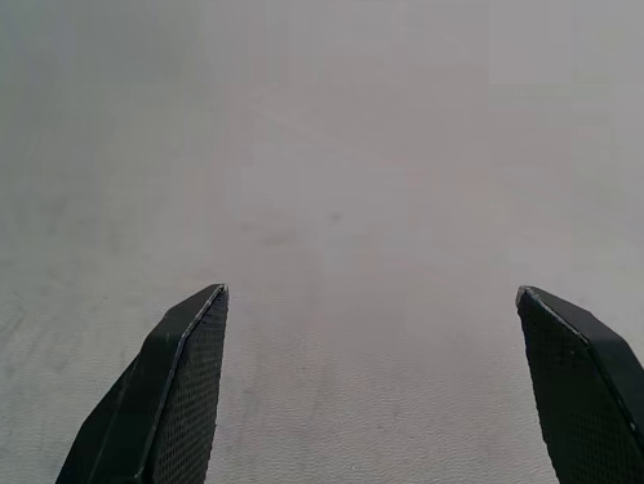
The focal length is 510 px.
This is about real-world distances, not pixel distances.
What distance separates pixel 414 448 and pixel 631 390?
3.36 inches

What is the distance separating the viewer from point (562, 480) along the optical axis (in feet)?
0.270

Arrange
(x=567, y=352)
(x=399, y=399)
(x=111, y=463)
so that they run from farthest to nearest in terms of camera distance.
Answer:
(x=399, y=399) → (x=567, y=352) → (x=111, y=463)

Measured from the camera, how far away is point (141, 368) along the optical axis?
0.075 m

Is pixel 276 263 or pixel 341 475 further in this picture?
pixel 276 263

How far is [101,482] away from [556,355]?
7.2 cm

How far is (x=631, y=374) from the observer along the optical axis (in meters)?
0.074

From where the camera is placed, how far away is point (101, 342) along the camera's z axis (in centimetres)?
15.0

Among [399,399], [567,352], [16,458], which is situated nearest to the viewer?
[567,352]

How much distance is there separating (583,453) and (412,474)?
7.4 cm

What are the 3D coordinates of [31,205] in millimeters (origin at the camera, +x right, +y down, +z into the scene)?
(-101, -13, 176)

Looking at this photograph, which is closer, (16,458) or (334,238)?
(16,458)

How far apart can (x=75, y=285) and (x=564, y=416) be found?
5.53 inches

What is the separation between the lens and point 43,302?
0.507ft

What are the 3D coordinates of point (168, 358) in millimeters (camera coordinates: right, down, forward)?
(-23, 17, 76)

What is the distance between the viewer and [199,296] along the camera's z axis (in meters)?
0.098

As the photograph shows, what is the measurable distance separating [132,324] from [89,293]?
18 millimetres

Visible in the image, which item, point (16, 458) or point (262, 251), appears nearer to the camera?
point (16, 458)

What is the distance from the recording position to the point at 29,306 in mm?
153

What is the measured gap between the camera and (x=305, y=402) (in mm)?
149

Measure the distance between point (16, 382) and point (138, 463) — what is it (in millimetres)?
99

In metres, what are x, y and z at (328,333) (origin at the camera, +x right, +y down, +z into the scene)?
(0.002, 0.029, 0.163)

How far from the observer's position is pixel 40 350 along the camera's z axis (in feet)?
0.478
